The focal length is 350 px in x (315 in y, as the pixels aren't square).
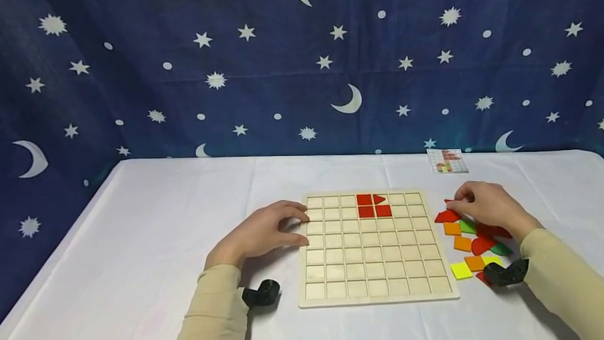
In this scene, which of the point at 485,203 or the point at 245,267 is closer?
the point at 485,203

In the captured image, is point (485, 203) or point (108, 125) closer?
point (485, 203)

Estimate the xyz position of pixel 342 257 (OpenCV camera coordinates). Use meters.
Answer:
(0.064, 0.149, 0.550)

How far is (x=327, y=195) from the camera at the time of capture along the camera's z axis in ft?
2.123

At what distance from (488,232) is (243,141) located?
48.8 centimetres

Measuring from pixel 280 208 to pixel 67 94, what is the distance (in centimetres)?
43.1

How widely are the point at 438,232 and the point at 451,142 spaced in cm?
26.1

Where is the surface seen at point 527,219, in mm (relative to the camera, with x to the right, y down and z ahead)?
(310, 77, 462)

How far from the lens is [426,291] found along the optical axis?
49.3cm

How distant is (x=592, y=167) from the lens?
65.9 cm

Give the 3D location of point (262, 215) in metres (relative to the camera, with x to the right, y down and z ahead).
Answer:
(-0.056, 0.072, 0.528)

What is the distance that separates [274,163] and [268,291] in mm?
316

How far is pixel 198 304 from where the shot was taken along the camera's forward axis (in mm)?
439

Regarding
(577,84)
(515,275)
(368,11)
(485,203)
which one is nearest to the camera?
(515,275)

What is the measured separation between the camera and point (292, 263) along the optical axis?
1.817 feet

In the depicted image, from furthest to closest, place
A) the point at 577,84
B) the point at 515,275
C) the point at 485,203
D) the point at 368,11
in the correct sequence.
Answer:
the point at 577,84, the point at 368,11, the point at 485,203, the point at 515,275

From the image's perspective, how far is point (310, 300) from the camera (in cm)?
50.1

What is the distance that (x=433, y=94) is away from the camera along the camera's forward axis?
665mm

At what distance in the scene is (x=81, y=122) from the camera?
69.4cm

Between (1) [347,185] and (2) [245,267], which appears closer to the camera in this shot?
(2) [245,267]

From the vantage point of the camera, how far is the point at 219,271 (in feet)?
1.500

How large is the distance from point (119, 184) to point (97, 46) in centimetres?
27.5

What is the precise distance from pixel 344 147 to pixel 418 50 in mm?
258
